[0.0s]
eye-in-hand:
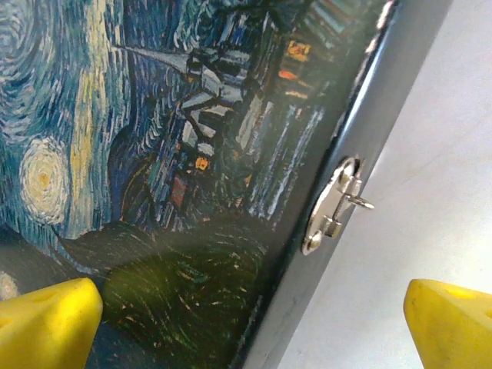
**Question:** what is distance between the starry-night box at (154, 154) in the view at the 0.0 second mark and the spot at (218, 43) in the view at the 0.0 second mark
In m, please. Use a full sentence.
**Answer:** From the starry-night box at (154, 154) in the view at the 0.0 second mark to the spot at (218, 43) in the view at the 0.0 second mark it is 0.033 m.

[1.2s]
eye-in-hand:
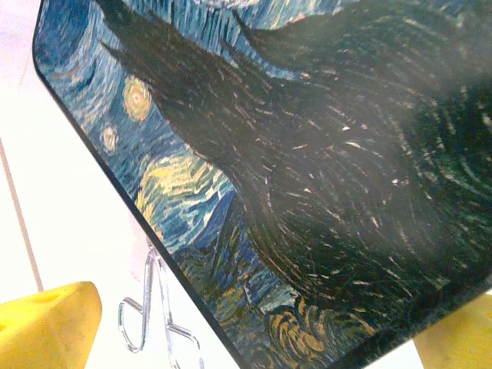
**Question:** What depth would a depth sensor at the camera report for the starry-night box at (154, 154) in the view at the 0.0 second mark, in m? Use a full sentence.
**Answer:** The starry-night box at (154, 154) in the view at the 0.0 second mark appears at a camera distance of 0.081 m.

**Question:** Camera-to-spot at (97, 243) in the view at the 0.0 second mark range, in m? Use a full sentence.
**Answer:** The distance between the lens and the spot at (97, 243) in the view at the 0.0 second mark is 0.094 m.

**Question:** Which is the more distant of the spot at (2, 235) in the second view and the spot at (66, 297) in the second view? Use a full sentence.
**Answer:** Of the pair the spot at (2, 235) in the second view and the spot at (66, 297) in the second view, the one farther out is the spot at (2, 235) in the second view.

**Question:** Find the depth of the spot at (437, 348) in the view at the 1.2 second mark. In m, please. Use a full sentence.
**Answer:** The distance from the camera to the spot at (437, 348) in the view at the 1.2 second mark is 0.078 m.

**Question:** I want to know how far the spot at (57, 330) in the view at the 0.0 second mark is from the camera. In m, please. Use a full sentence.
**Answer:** From where the picture was taken, the spot at (57, 330) in the view at the 0.0 second mark is about 0.075 m away.

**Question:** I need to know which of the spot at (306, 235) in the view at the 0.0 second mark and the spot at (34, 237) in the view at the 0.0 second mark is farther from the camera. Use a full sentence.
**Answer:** Given the spot at (306, 235) in the view at the 0.0 second mark and the spot at (34, 237) in the view at the 0.0 second mark, the farther one from the lens is the spot at (34, 237) in the view at the 0.0 second mark.

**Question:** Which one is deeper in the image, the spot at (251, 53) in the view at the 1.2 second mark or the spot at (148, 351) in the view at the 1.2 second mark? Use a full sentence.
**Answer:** Of the spot at (148, 351) in the view at the 1.2 second mark and the spot at (251, 53) in the view at the 1.2 second mark, the camera is farther from the spot at (148, 351) in the view at the 1.2 second mark.

